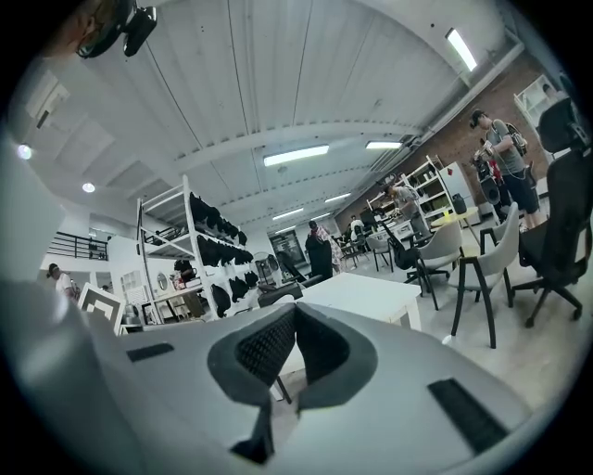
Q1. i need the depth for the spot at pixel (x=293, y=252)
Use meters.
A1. 4.821m

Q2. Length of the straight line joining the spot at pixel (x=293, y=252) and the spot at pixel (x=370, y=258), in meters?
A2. 2.498m

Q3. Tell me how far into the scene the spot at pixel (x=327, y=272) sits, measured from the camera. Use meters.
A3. 1.379m

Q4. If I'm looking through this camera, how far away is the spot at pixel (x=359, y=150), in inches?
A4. 122.5in

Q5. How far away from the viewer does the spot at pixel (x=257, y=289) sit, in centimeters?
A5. 231.5cm

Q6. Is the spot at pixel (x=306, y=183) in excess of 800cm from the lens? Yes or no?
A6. no

